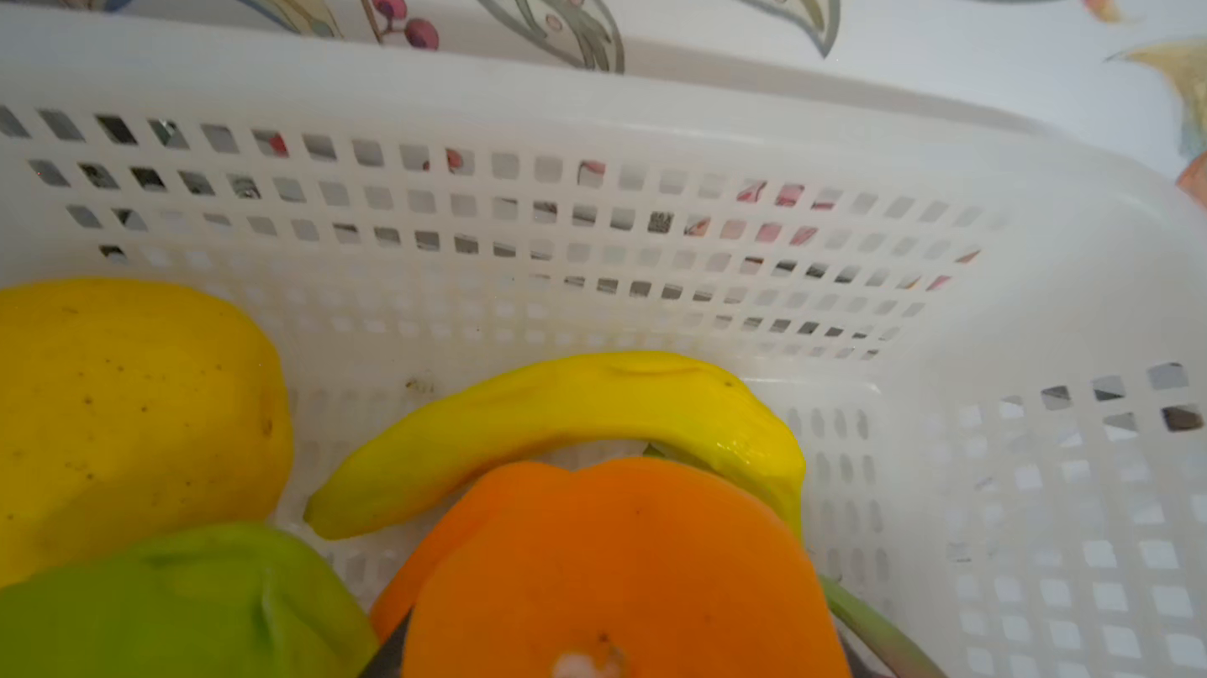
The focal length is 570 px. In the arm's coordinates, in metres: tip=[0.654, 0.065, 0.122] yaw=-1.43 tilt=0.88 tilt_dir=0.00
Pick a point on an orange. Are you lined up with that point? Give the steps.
Orange: pixel (620, 643)
Spot straight below the gripper: (615, 632)
Offset right in the picture ≈ -0.006 m
Offset up in the picture ≈ 0.003 m
Picture right, in the arm's axes = (cos(yaw), sin(yaw)) = (cos(-1.43), sin(-1.43)) = (0.140, -0.990)
Picture up, in the arm's axes = (-sin(yaw), cos(yaw)) = (0.990, 0.140)
Move = offset right × picture right + offset up × picture up = -0.006 × (0.140, -0.990) + 0.003 × (0.990, 0.140) = (0.002, 0.006) m
Goal = tip + move = (0.654, 0.065) + (0.002, 0.006) = (0.656, 0.071) m
Distance to move = √(0.002² + 0.006²) = 0.006 m
Lined up (within 0.02 m)? 0.006 < 0.02, so yes
